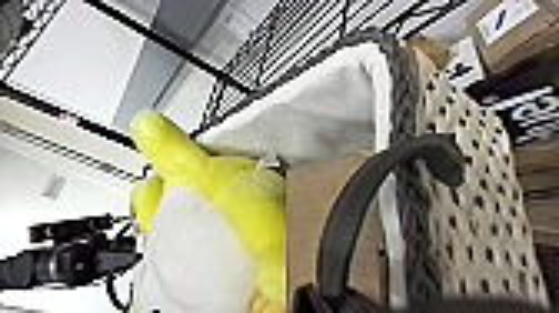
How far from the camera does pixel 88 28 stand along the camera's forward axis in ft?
2.945

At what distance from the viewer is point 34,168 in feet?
7.460

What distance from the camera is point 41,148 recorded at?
7.443 feet

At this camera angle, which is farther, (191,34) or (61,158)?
(61,158)

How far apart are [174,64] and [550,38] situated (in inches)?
35.04

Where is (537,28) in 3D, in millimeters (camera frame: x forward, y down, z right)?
(433, -197, 400)

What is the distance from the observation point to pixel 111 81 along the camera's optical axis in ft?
3.660

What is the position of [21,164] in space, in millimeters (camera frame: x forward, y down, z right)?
(2235, 44, -1937)

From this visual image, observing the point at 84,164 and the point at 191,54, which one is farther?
the point at 84,164

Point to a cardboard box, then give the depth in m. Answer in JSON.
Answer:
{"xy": [517, 28], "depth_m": 0.464}

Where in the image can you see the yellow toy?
(217, 201)

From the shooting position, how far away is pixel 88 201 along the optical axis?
7.909ft

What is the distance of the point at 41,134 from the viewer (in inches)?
87.48

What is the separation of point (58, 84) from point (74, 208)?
1503 mm

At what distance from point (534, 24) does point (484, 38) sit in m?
0.079

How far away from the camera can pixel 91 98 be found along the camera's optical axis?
4.135ft

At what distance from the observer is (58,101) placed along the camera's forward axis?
135.6cm

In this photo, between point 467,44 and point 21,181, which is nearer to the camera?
point 467,44

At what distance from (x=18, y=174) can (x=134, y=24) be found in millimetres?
2187
